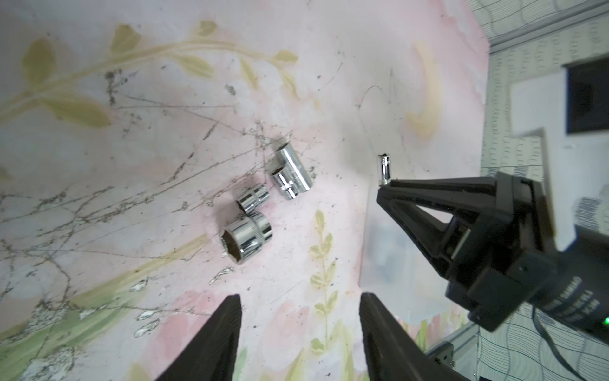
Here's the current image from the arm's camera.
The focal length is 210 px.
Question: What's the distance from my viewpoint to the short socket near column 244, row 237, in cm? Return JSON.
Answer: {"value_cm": 16.0}

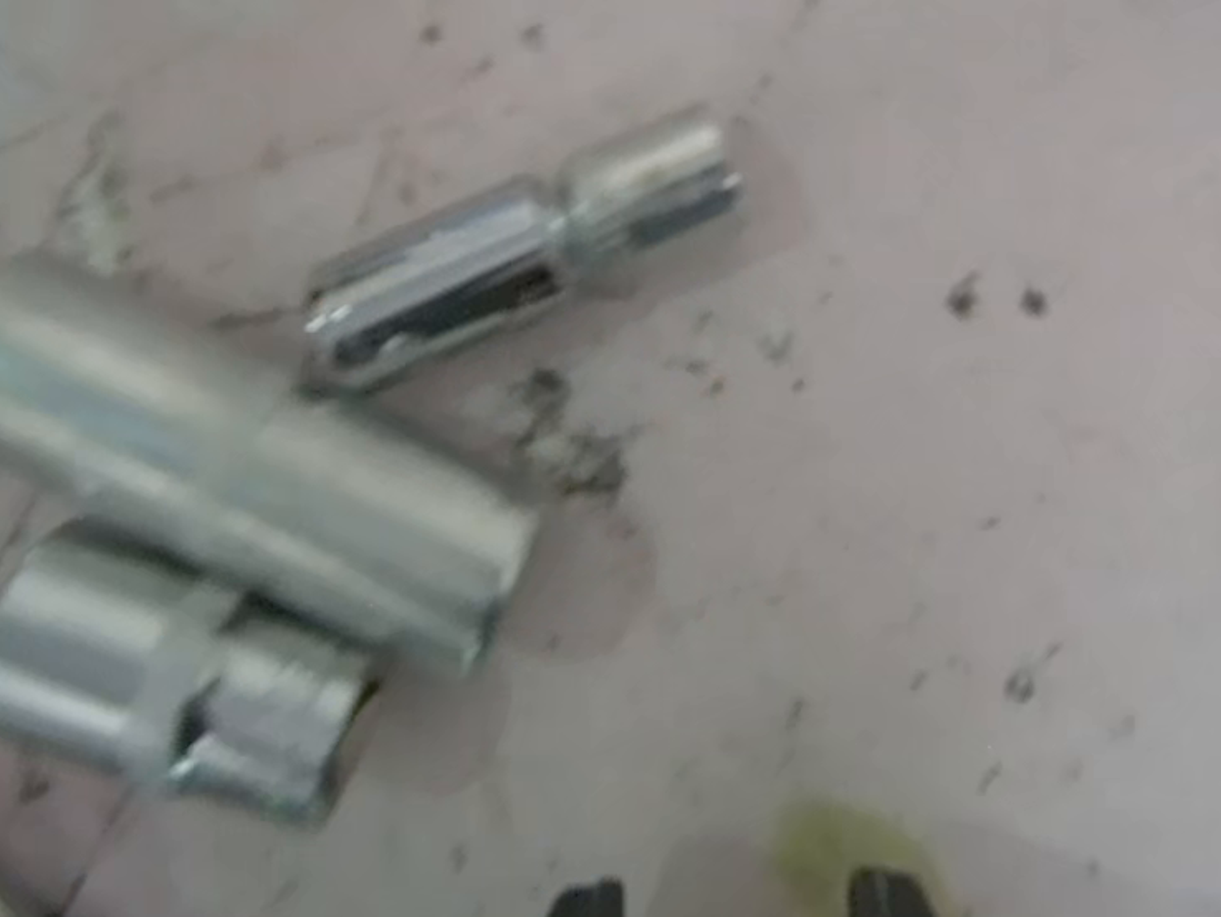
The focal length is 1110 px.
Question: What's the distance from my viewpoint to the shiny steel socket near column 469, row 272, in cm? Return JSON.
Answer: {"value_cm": 9.2}

